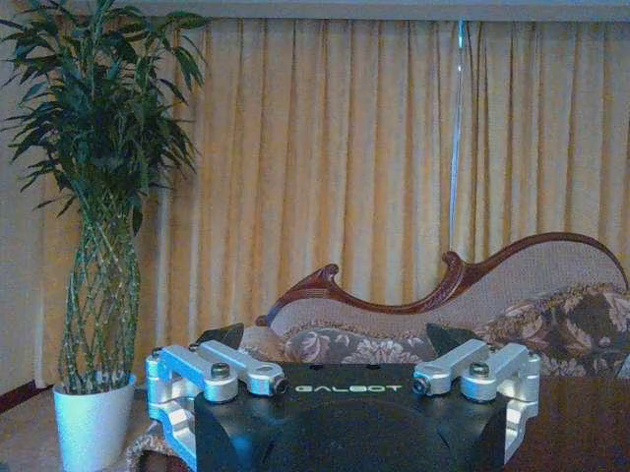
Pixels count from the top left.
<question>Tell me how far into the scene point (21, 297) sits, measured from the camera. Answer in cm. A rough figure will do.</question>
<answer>223 cm</answer>
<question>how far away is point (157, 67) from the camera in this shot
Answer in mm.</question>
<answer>2291 mm</answer>
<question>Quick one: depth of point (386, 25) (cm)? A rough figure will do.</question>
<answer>231 cm</answer>
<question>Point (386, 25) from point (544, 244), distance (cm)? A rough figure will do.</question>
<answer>156 cm</answer>
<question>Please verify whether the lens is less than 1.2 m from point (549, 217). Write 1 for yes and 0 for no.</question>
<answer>0</answer>
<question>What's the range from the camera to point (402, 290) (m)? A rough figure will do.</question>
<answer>2.32 m</answer>
